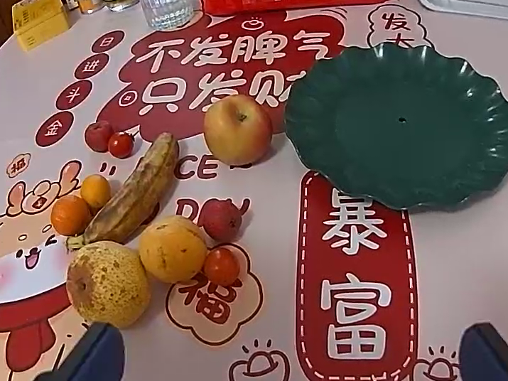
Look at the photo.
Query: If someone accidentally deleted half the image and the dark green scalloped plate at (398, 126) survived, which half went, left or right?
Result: left
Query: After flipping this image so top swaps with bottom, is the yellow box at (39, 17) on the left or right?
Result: left
